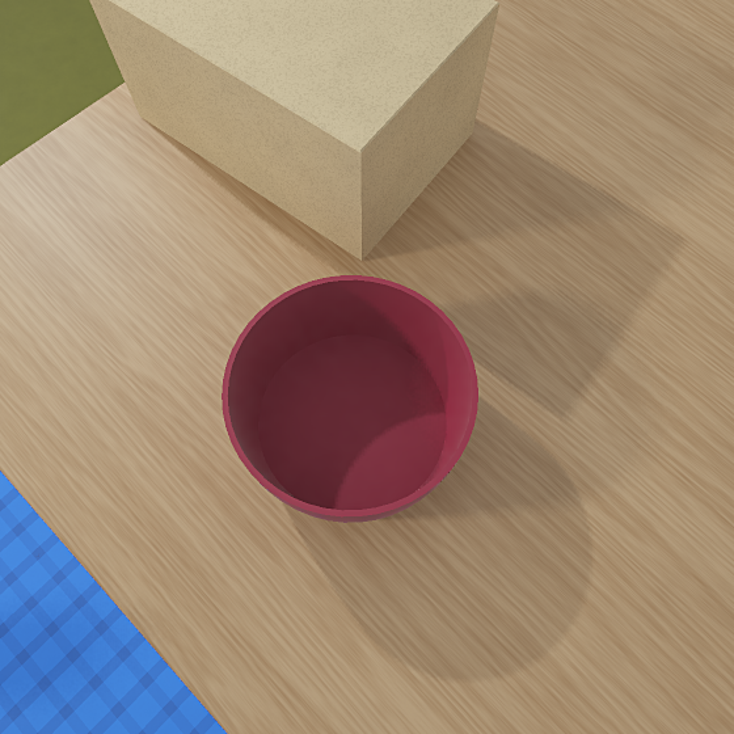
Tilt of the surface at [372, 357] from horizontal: 0 degrees
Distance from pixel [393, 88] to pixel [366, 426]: 16.2 cm
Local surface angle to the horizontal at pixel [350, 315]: 81 degrees
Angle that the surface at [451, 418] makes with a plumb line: 13 degrees
